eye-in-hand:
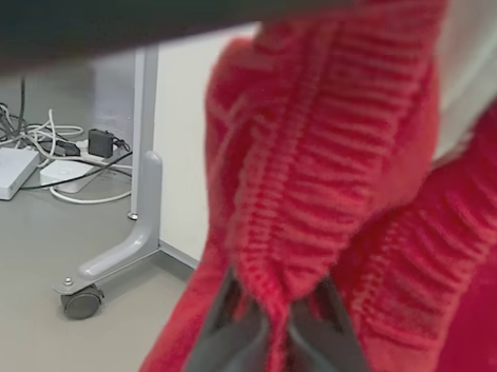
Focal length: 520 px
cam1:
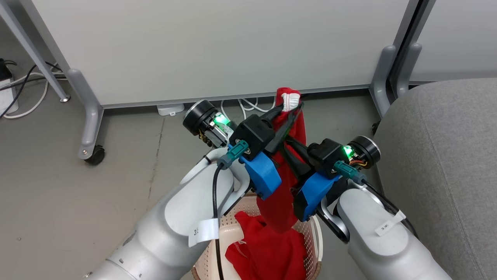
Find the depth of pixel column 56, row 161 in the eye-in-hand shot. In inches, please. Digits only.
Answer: 51.2
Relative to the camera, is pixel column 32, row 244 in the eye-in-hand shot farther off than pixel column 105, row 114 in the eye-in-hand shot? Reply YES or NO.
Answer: NO
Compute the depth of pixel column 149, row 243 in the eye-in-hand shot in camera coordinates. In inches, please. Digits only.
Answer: 36.8
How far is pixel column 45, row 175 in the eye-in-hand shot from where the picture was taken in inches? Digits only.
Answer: 49.1
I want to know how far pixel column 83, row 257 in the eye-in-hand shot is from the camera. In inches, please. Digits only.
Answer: 39.6
